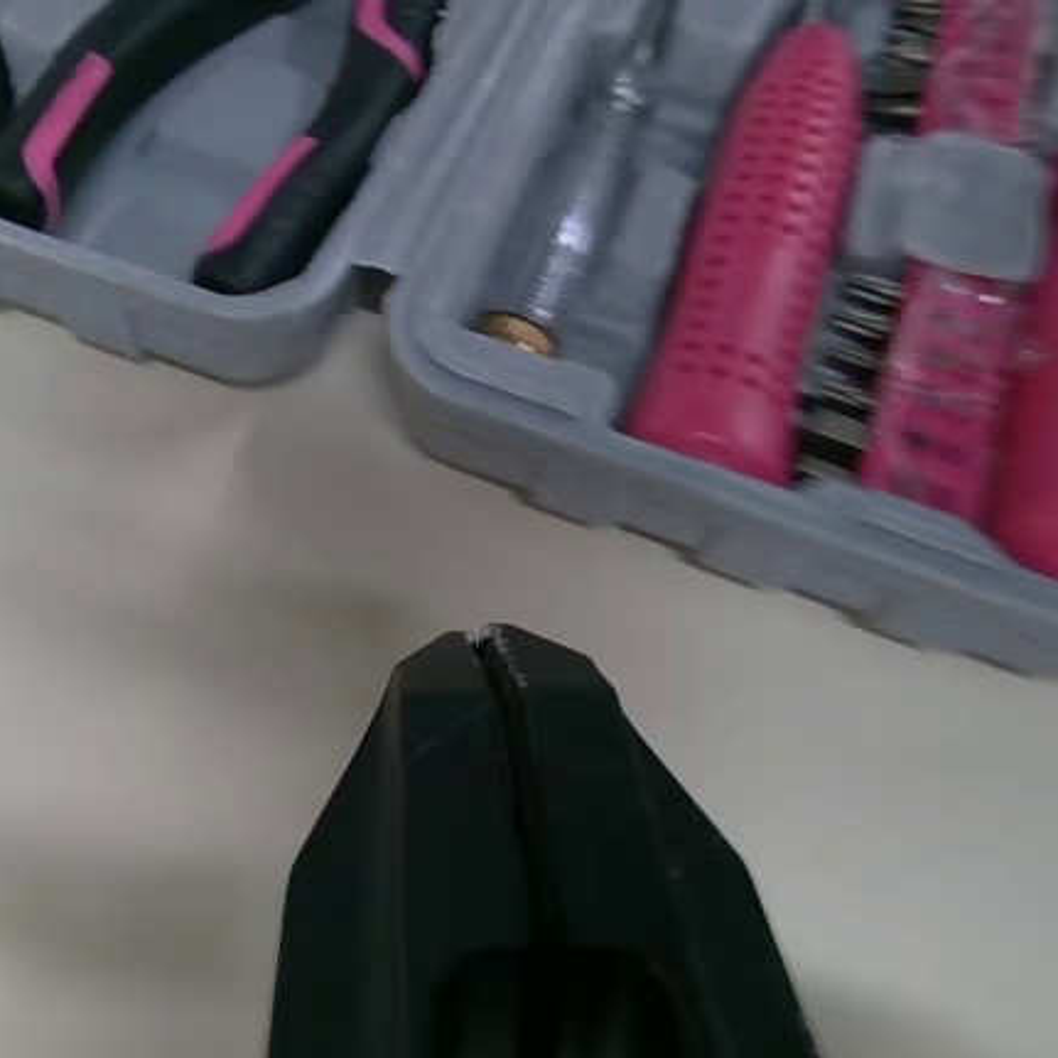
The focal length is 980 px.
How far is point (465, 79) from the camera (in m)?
0.17
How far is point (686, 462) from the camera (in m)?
0.13
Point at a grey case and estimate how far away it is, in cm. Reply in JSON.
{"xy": [435, 222], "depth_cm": 15.1}
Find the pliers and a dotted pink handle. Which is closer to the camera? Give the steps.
Pliers: at (131, 47), depth ≈ 16.5 cm
Dotted pink handle: at (720, 398), depth ≈ 13.9 cm
Comparison: 13.9 < 16.5
Closer to the camera: dotted pink handle
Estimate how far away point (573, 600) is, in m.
0.14
